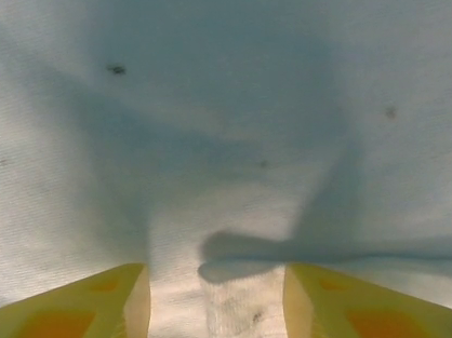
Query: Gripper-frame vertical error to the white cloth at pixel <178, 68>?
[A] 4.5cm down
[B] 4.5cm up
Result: [B] 4.5cm up
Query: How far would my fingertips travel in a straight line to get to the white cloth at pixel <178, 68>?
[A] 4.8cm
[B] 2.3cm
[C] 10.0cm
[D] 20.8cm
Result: [A] 4.8cm
